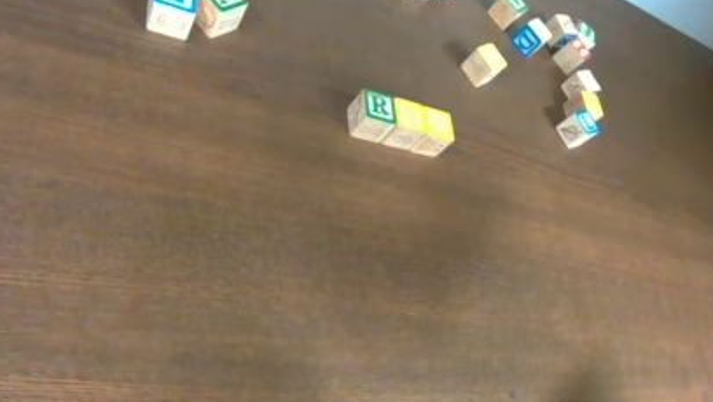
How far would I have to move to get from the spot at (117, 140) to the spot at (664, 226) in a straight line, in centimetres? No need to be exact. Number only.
63

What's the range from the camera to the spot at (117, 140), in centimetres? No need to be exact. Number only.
39

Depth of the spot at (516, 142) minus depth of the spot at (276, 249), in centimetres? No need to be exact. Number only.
20

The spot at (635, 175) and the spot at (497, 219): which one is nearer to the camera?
spot at (497, 219)

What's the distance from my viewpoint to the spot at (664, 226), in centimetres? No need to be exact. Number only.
69

